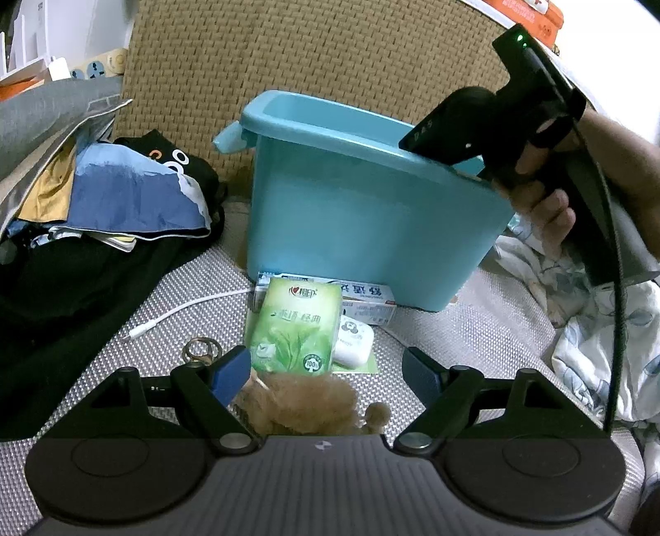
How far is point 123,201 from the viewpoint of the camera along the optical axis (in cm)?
23.7

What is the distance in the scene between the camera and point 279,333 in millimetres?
196

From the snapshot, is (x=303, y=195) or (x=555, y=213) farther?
(x=303, y=195)

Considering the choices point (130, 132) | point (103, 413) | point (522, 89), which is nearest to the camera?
point (103, 413)

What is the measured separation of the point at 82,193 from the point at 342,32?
39.0 cm

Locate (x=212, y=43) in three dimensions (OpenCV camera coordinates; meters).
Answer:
(-0.161, -0.331, 0.322)

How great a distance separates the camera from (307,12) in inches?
12.45

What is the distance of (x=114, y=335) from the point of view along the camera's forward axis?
192 millimetres

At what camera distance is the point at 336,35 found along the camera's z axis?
341 millimetres

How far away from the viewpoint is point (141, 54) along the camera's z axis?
1.000 ft

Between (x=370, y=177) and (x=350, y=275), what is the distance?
0.10 metres

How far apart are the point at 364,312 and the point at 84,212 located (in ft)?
0.86

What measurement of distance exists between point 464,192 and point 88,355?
0.30m

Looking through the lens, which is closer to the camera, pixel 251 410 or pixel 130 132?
pixel 251 410

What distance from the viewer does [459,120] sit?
0.17 metres

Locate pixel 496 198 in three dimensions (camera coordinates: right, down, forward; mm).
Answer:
(133, -62, 211)

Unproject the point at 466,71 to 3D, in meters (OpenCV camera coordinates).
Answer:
(0.227, -0.332, 0.379)

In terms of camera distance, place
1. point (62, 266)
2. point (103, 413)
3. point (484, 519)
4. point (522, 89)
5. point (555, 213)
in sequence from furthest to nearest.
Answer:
1. point (62, 266)
2. point (555, 213)
3. point (522, 89)
4. point (103, 413)
5. point (484, 519)

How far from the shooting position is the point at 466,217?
0.24 metres

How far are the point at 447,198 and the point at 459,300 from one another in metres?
0.17

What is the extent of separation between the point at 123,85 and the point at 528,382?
1.762ft

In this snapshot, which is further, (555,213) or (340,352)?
(340,352)

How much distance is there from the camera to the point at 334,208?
0.23m
